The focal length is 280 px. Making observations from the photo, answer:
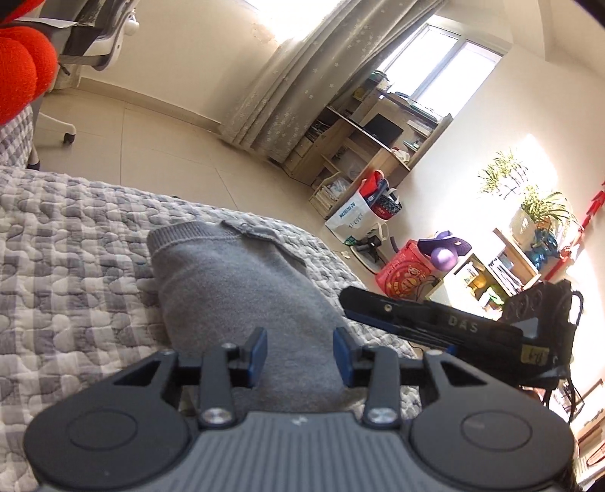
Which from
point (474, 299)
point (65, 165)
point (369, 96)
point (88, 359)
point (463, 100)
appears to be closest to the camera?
point (88, 359)

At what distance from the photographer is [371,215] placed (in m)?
1.782

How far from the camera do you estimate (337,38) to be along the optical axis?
5.378 ft

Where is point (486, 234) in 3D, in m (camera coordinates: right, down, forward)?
(1.062, -0.184, 1.339)

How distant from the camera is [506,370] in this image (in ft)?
0.491

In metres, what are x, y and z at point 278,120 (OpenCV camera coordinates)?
(-0.153, -1.148, 2.021)

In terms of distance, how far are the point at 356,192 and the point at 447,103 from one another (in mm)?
1157

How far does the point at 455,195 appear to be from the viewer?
5.256ft

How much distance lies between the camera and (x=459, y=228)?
1544 millimetres

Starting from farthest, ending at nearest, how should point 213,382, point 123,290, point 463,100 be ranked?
point 463,100
point 123,290
point 213,382

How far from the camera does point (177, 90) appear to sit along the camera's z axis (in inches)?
64.48

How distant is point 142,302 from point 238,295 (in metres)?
0.077

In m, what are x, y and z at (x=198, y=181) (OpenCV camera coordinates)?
(-0.496, -0.422, 1.299)

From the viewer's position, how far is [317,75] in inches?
71.74

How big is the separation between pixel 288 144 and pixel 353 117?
697 millimetres

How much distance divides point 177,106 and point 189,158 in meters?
0.696

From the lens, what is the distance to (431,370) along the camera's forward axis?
0.082 metres

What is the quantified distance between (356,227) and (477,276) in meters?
0.852

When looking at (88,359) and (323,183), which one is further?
(323,183)

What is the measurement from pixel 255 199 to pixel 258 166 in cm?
62.2

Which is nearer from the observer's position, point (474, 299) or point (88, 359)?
point (88, 359)

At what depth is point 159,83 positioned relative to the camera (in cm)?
151.5

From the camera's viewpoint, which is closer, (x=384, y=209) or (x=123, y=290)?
(x=123, y=290)
